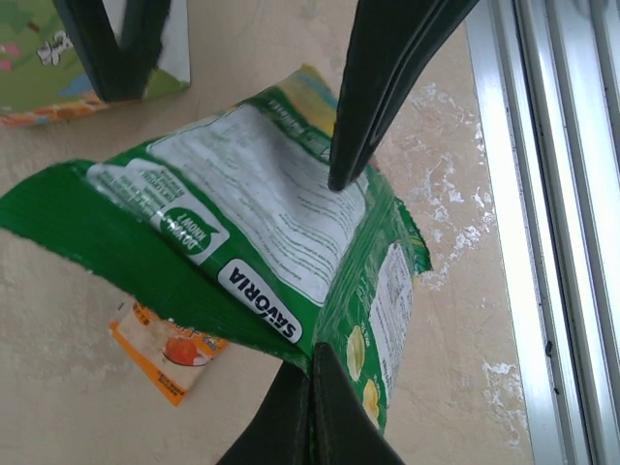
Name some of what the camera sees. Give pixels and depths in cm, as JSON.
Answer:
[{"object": "green packet", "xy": [262, 232], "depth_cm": 9.0}]

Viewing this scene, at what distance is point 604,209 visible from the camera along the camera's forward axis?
274 mm

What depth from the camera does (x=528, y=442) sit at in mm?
276

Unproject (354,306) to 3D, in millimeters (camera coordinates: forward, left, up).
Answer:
(115, -15, -23)

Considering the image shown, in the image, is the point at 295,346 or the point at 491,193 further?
the point at 491,193

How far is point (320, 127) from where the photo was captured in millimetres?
142

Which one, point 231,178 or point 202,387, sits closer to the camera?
point 231,178

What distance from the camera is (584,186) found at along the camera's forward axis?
0.277 metres

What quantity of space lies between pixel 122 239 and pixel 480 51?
1.047 ft

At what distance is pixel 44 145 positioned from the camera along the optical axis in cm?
37.2

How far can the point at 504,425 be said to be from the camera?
0.280 m

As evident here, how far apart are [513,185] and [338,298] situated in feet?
0.798

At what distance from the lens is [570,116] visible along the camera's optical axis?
0.923 feet

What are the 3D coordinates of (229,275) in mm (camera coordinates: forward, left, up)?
(76, 15, -9)

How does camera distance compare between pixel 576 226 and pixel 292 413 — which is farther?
pixel 576 226

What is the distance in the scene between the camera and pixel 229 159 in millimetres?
100

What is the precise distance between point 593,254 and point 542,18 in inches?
7.21

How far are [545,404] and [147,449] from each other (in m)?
0.333
